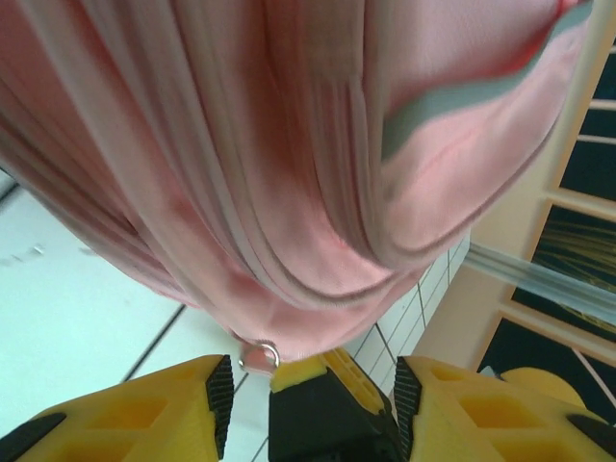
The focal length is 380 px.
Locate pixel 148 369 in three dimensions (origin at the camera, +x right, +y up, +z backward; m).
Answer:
(-0.081, -0.070, -0.195)

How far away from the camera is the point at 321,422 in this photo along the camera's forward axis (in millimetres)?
185

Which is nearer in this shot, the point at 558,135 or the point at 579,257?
the point at 558,135

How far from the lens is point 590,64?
16.11 inches

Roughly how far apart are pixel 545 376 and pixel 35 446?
852mm

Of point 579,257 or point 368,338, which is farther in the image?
point 579,257

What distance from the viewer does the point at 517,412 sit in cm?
6.7

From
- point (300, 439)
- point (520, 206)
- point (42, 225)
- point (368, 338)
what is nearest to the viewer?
point (42, 225)

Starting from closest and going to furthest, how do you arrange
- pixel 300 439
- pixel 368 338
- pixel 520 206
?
pixel 300 439, pixel 368 338, pixel 520 206

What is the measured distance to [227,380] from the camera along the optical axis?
0.092 metres

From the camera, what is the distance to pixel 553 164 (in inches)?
21.54

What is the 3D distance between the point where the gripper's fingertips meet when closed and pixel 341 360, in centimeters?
12.7

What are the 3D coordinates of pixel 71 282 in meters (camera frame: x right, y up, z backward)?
(-0.091, -0.019, -0.146)

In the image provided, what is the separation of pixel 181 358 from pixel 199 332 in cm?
1.7

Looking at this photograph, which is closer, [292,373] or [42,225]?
[42,225]

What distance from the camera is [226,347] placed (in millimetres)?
241

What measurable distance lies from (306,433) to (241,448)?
0.500ft

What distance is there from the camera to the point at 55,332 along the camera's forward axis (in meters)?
0.148

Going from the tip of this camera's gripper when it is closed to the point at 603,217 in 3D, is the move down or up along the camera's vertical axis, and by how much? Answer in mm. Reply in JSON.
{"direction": "up", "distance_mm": 59}

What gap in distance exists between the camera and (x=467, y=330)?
78.9cm

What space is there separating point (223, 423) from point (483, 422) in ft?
0.185

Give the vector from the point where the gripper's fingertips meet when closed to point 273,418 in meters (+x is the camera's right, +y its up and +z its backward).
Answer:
(-0.018, -0.061, -0.102)

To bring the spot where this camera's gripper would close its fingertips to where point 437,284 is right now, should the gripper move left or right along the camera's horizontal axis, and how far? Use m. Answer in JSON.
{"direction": "right", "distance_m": 0.231}

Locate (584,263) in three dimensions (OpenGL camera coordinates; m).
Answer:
(0.510, -0.055, -0.690)

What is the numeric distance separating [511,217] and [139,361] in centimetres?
69.5

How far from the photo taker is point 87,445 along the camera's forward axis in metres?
0.058

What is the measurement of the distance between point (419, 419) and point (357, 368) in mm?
153
